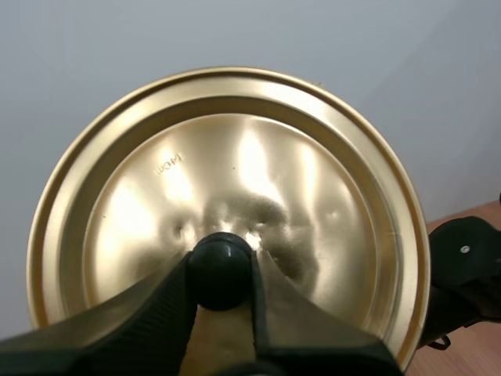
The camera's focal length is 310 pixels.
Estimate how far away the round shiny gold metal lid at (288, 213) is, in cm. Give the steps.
True size ≈ 16.6 cm
Edges: (46, 186), (425, 229)
Apparent size = √((425 - 46)² + (229 - 186)²) = 381 px
Depth = focal length · true size / apparent size = 310 · 16.6 / 381 = 13.5 cm
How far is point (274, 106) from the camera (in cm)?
14.2
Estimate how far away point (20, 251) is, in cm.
41.9
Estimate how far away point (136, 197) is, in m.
0.14
